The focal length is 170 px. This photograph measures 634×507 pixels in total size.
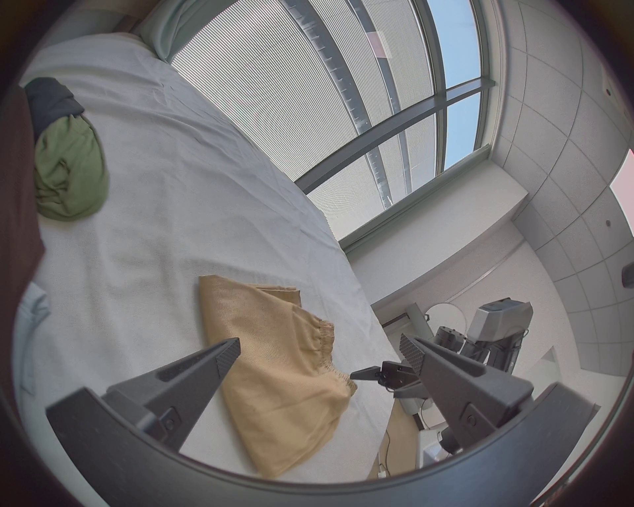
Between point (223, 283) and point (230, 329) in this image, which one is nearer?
point (230, 329)

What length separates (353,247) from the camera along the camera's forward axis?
217.1 cm

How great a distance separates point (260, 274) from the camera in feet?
1.03

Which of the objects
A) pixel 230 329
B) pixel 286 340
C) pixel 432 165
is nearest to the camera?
pixel 230 329

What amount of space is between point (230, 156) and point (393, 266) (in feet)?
6.39

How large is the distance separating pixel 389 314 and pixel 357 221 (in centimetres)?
148.4

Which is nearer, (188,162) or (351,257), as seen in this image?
(188,162)

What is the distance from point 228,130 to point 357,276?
193.7 centimetres

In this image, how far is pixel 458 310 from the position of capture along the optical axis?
194.8 centimetres

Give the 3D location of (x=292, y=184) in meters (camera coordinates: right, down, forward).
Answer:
(-0.170, -0.483, 1.135)

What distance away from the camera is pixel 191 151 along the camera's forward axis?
0.30m

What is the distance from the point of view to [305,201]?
1222mm

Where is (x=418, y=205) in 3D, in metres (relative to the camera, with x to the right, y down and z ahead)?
(1.286, -0.607, 1.930)

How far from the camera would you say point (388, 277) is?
194.2 centimetres

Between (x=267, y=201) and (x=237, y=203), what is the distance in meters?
0.19

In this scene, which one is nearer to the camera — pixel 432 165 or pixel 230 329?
pixel 230 329

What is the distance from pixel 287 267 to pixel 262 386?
0.30m

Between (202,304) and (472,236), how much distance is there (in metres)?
2.44

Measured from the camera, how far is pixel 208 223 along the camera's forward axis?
26.1cm

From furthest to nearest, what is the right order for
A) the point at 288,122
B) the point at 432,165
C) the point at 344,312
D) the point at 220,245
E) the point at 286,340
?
the point at 432,165 → the point at 288,122 → the point at 344,312 → the point at 220,245 → the point at 286,340

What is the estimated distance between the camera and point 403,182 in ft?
5.83

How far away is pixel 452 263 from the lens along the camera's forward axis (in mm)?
2000

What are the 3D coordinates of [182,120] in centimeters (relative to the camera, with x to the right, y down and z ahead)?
(-35.7, -35.2, 30.4)
